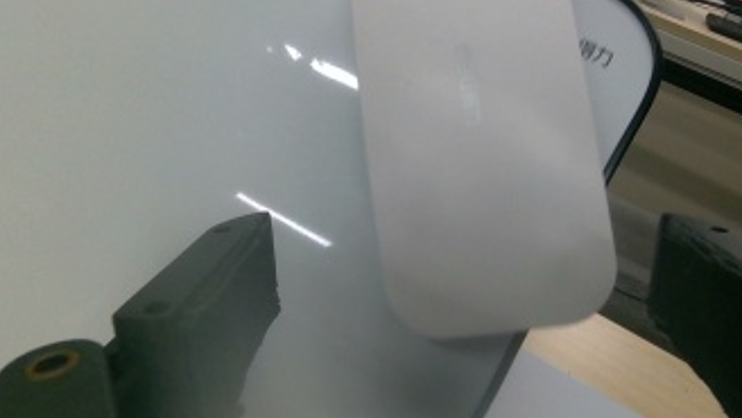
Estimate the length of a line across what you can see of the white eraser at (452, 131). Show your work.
True size ≈ 6.7 cm
Edges: (366, 143), (590, 113)
Size in the image = √((590 - 366)² + (143 - 113)²) = 226 px
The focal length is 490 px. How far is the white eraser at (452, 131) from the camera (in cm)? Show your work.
Depth = focal length · true size / size in the image = 490 · 6.7 / 226 = 14.5 cm
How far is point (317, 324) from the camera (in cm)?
16.1
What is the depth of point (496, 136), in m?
0.145
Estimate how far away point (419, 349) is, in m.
0.154
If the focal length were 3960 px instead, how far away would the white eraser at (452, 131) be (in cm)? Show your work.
Depth = focal length · true size / size in the image = 3960 · 6.7 / 226 = 117.4 cm
